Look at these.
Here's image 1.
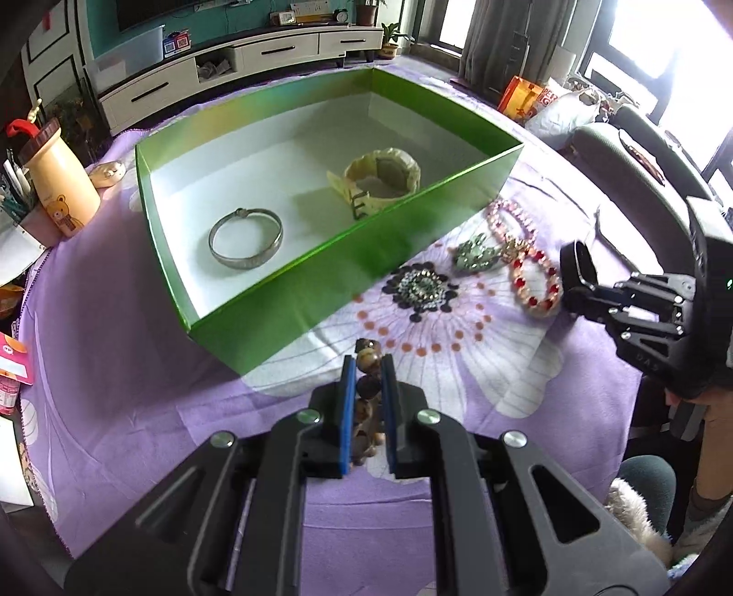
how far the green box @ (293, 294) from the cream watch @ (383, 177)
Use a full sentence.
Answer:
The actual distance between the green box @ (293, 294) and the cream watch @ (383, 177) is close to 6 inches.
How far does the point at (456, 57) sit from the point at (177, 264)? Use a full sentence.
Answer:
distance from the point at (177, 264) to the point at (456, 57) is roughly 114 inches
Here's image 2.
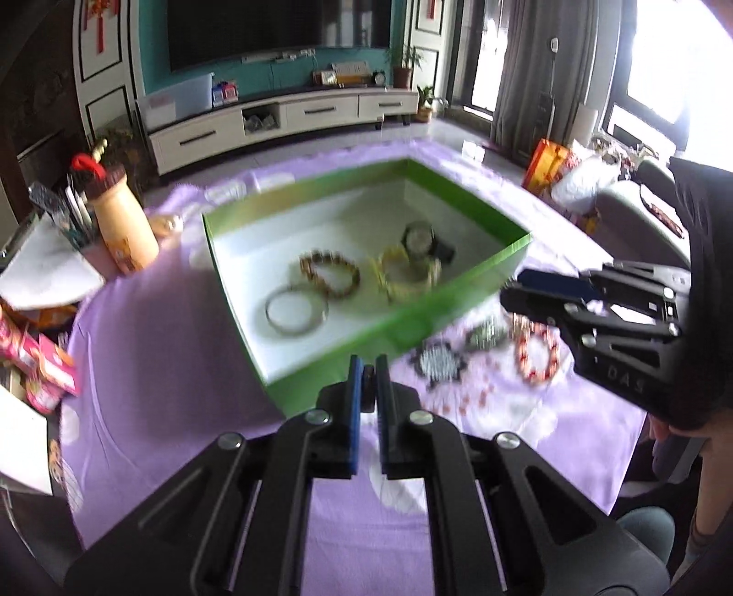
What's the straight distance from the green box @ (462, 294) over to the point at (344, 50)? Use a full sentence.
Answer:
distance from the green box @ (462, 294) to the point at (344, 50) is roughly 92 inches
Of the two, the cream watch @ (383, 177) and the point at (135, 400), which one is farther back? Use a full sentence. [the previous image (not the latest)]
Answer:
Of the two, the cream watch @ (383, 177) and the point at (135, 400), the farther is the cream watch @ (383, 177).
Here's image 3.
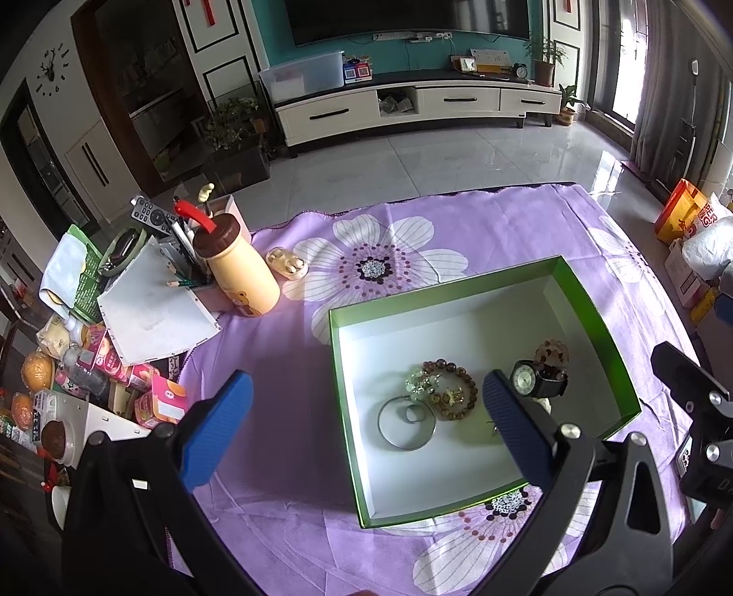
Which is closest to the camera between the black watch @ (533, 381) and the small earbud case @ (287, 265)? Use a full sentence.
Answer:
Of the black watch @ (533, 381) and the small earbud case @ (287, 265), the lower depth value goes to the black watch.
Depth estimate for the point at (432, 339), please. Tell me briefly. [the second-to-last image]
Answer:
The depth at the point at (432, 339) is 10 inches.
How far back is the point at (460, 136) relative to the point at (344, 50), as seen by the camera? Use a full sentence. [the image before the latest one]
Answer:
Behind the point at (344, 50), at a greater camera distance, sits the point at (460, 136), by 22 inches.
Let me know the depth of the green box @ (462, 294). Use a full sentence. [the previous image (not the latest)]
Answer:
From where the picture was taken, the green box @ (462, 294) is about 9 inches away.
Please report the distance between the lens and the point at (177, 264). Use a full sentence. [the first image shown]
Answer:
The distance from the camera to the point at (177, 264) is 7 inches.
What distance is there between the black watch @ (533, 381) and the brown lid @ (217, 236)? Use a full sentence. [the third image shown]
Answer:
From the black watch @ (533, 381) to the brown lid @ (217, 236) it is 14 inches.
